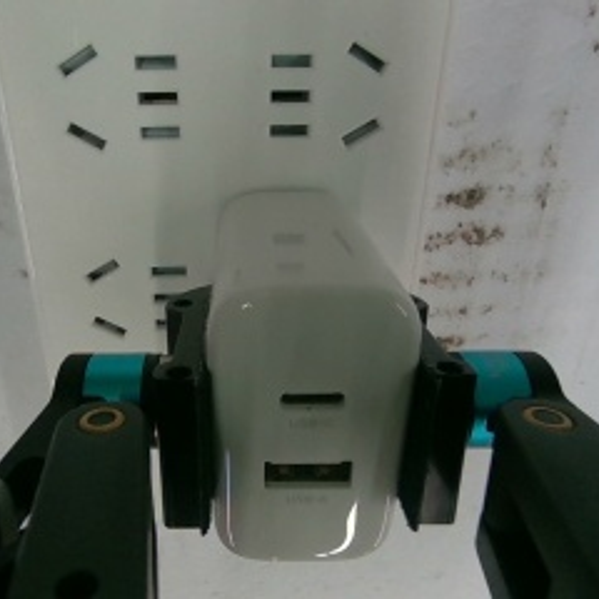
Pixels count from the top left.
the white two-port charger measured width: 0.028 metres
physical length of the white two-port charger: 0.068 metres
